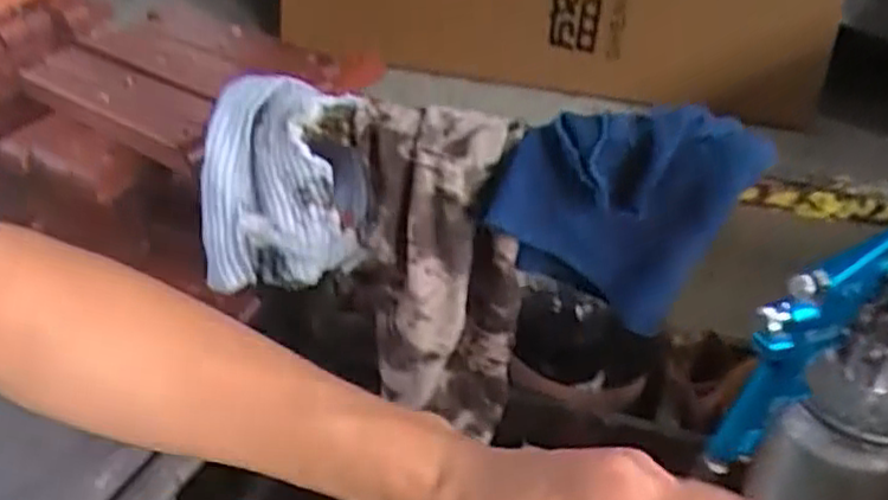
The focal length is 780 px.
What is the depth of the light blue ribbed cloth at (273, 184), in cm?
52.9
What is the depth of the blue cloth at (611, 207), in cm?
45.5
